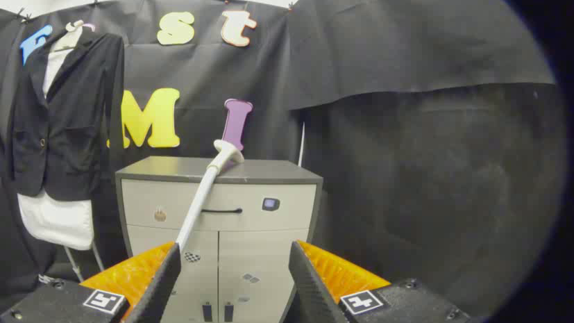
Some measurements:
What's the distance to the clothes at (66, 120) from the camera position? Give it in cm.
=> About 38.6 centimetres
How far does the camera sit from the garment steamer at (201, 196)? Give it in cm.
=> About 45.3 centimetres
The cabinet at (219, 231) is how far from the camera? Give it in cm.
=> About 53.5 centimetres
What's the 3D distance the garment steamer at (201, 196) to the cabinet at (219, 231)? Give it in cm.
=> About 14.8 centimetres
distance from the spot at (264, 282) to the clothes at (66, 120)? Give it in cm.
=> About 82.9 centimetres
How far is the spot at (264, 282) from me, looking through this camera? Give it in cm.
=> About 60.6 centimetres
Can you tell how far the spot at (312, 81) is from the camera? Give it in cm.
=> About 87.8 centimetres
